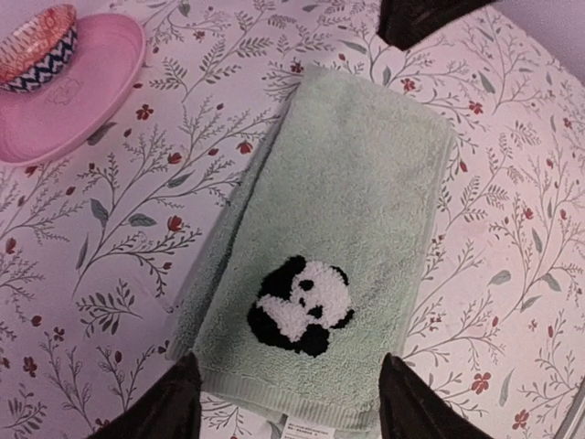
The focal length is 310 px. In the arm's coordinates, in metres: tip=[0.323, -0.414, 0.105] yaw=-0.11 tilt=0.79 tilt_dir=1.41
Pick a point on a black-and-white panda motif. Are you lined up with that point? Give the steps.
Black-and-white panda motif: at (303, 302)
Going straight down, the gripper lands at: (283, 350)
Error right in the picture ≈ 0.013 m
Error up in the picture ≈ 0.030 m
Picture right, in the arm's axes = (cos(yaw), sin(yaw)) = (cos(-0.11), sin(-0.11)) = (0.994, -0.110)
Picture up, in the arm's axes = (-sin(yaw), cos(yaw)) = (0.110, 0.994)
Move = error right × picture right + error up × picture up = 0.013 × (0.994, -0.110) + 0.030 × (0.110, 0.994) = (0.016, 0.028) m
New position = tip + move = (0.323, -0.414) + (0.016, 0.028) = (0.339, -0.386) m
Distance to move = √(0.016² + 0.028²) = 0.032 m
Lined up (within 0.02 m)? 0.032 ≥ 0.02, so no
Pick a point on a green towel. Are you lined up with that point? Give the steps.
Green towel: at (338, 191)
Going straight down, the gripper lands at: (283, 350)
Error right in the picture ≈ 0.037 m
Error up in the picture ≈ 0.102 m
Picture right, in the arm's axes = (cos(yaw), sin(yaw)) = (cos(-0.11), sin(-0.11)) = (0.994, -0.110)
Picture up, in the arm's axes = (-sin(yaw), cos(yaw)) = (0.110, 0.994)
Move = error right × picture right + error up × picture up = 0.037 × (0.994, -0.110) + 0.102 × (0.110, 0.994) = (0.048, 0.097) m
New position = tip + move = (0.323, -0.414) + (0.048, 0.097) = (0.371, -0.317) m
Distance to move = √(0.048² + 0.097²) = 0.108 m
Lined up (within 0.02 m)? 0.108 ≥ 0.02, so no
